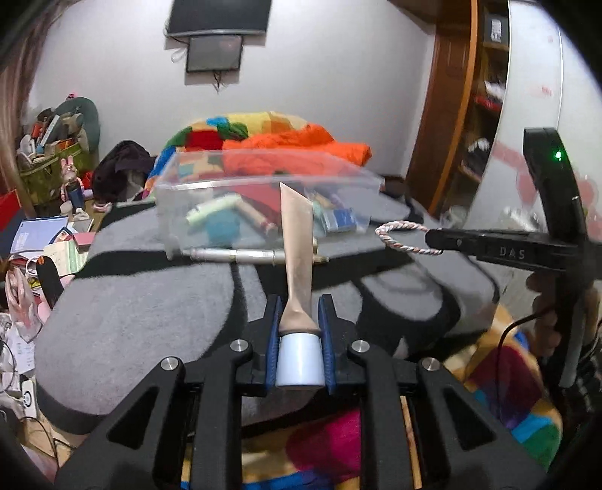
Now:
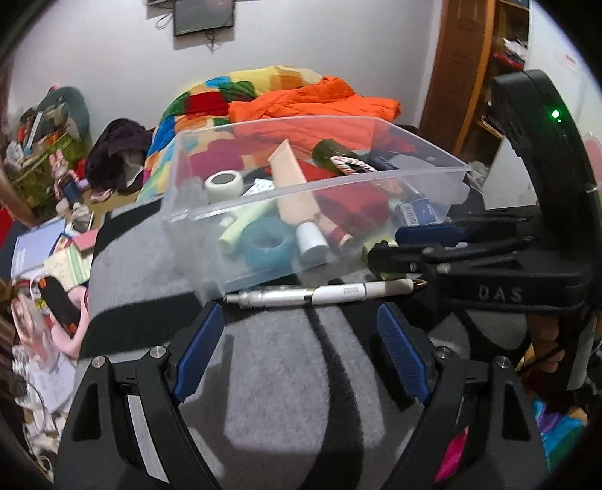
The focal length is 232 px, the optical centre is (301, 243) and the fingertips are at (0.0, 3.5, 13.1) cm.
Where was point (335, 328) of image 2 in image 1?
[247, 277]
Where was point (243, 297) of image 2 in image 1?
[192, 251]
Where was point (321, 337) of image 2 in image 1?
[236, 280]
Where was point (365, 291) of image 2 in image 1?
[273, 256]
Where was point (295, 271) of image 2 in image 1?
[233, 245]
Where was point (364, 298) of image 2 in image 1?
[273, 262]
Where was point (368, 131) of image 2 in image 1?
[318, 164]
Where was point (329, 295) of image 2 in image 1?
[248, 256]
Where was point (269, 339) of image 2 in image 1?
[201, 276]
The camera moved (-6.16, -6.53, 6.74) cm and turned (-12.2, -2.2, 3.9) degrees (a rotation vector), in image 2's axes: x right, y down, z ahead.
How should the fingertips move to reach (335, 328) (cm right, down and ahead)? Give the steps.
Match in image 1: (247, 277)
Lens distortion: small
Corrected for the turn = (247, 277) rotated by (12.2, 2.2, -3.9) degrees = (258, 231)
Parallax in y = 231 − 328 = -97 px
Pixels from centre = 231 − 243 = -12 px
Depth = (focal length × move down − pixels from centre × move ahead) ÷ parallax = (232 × (-6.53) − (-12) × 6.74) ÷ (-97) = (-1514.96 − (-80.88)) ÷ (-97) = -1434.08 ÷ (-97) = 14.8 cm
Right of the camera ≈ 2.3 cm
Down from the camera ≈ 5.7 cm
Offset = (right, down, depth) − fingertips = (2.3, 5.7, 14.8) − (0.0, 3.5, 13.1) = (2.3, 2.2, 1.7) cm
Would closing now pinch that exact spot? no
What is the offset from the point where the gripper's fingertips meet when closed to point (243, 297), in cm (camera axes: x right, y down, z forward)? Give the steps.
Match in image 1: (192, 251)
Lens distortion: small
Corrected for the turn = (192, 251) rotated by (12.2, 2.2, -3.9) degrees = (201, 209)
Parallax in y = 209 − 297 = -88 px
Pixels from centre = 209 − 243 = -34 px
Depth = (focal length × move down − pixels from centre × move ahead) ÷ parallax = (232 × (-6.53) − (-34) × 6.74) ÷ (-88) = (-1514.96 − (-229.16)) ÷ (-88) = -1285.8 ÷ (-88) = 14.6 cm
Right of the camera = (x − centre x) × depth ÷ focal length = (243 − 301) × 14.6 ÷ 232 = -3.6 cm
Down from the camera = (y − centre y) × depth ÷ focal length = (297 − 243) × 14.6 ÷ 232 = 3.4 cm
Offset = (right, down, depth) − fingertips = (-3.6, 3.4, 14.6) − (0.0, 3.5, 13.1) = (-3.6, -0.1, 1.5) cm
Would closing now pinch that exact spot? maybe
